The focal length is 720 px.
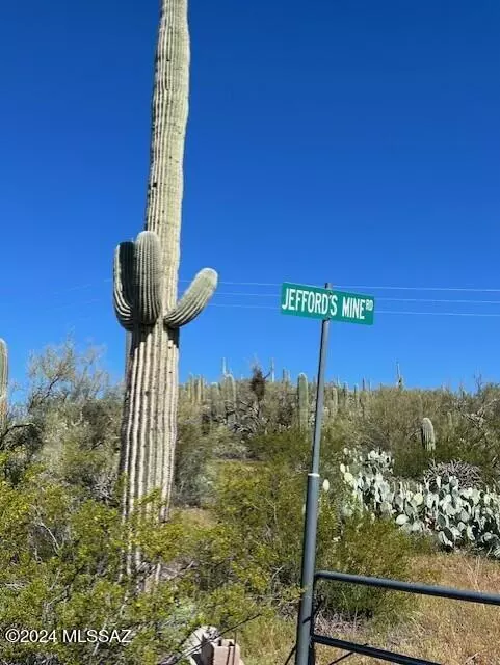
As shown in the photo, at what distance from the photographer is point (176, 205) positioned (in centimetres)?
758

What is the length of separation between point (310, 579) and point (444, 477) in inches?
409

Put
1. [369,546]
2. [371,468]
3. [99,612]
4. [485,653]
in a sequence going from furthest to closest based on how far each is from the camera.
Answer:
1. [371,468]
2. [369,546]
3. [485,653]
4. [99,612]

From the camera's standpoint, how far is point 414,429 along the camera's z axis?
20.4 metres

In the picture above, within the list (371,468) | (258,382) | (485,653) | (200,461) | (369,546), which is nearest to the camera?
(485,653)

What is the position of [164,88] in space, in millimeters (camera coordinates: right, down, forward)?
(-946, -2706, 8008)

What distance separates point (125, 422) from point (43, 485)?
124 inches

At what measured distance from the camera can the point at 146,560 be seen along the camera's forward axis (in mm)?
3377

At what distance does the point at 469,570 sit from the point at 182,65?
21.3ft

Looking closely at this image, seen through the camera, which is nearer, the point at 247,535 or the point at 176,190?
the point at 247,535

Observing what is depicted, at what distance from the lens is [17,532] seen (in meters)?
3.35

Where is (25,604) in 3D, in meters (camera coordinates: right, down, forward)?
(-0.92, 1.11, 2.95)

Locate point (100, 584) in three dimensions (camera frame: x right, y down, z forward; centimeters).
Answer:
(-63, 107, 305)

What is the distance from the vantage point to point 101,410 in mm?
18828

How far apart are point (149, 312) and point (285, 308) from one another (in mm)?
3266

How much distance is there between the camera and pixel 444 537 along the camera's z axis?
9.66 meters

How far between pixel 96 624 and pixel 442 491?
856 cm

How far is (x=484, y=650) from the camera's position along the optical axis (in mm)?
5297

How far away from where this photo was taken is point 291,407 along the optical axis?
26094 millimetres

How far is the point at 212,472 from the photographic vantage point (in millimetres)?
14820

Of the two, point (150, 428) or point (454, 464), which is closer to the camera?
point (150, 428)

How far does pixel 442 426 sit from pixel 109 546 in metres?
18.1

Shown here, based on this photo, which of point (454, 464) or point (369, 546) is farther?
point (454, 464)
